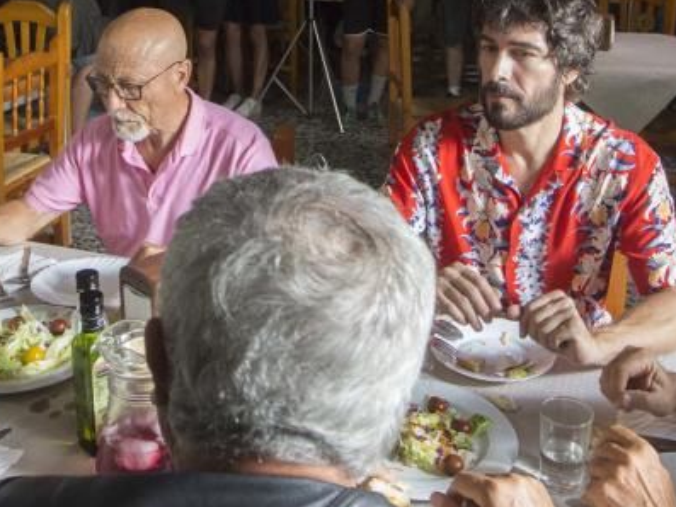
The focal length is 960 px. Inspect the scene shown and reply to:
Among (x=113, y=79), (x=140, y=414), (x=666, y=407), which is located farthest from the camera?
(x=113, y=79)

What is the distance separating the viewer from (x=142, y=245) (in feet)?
6.69

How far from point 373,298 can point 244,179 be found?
16cm

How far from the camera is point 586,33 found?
181cm

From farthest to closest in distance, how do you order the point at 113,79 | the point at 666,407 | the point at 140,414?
the point at 113,79, the point at 666,407, the point at 140,414

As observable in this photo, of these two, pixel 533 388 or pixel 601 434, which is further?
pixel 533 388

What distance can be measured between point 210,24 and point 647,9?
2.48 m

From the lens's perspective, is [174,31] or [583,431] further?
[174,31]

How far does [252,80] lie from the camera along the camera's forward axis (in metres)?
6.07

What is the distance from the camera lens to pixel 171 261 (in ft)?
2.61

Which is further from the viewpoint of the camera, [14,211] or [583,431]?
[14,211]

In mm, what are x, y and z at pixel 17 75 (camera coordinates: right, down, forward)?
(-1021, -565, 2951)

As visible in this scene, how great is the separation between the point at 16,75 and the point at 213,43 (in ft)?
9.49

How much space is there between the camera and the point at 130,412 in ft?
3.92

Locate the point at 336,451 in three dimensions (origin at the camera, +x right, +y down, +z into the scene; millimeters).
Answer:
(-3, 150, 768)

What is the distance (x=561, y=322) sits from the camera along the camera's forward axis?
1.51 m

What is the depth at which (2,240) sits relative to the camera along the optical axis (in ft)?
6.32

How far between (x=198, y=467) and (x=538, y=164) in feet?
4.18

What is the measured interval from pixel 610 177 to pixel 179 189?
2.82ft

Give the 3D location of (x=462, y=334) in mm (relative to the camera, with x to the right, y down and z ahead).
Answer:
(203, 128, 1632)

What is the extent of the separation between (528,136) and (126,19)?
0.83 meters

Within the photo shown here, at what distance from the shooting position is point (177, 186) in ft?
6.53

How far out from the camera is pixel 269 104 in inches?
236
